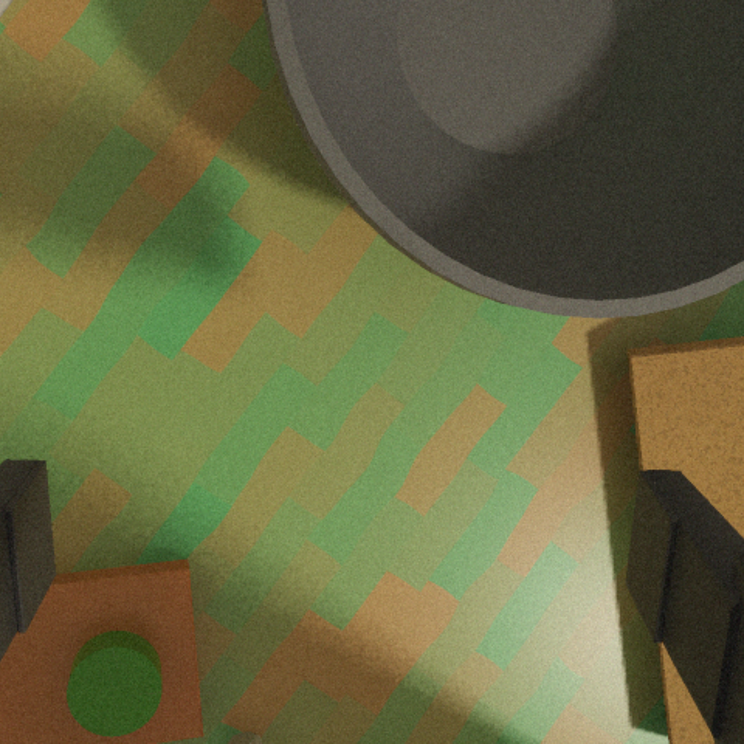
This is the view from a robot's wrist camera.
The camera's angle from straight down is 14°.
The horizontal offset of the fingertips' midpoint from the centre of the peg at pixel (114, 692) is 6.2 cm.
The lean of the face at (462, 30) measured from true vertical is 90°.
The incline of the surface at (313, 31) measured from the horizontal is 52°.
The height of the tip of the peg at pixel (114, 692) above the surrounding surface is 1.0 cm.
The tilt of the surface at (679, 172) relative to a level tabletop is 51°.
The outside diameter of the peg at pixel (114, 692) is 1.9 cm.
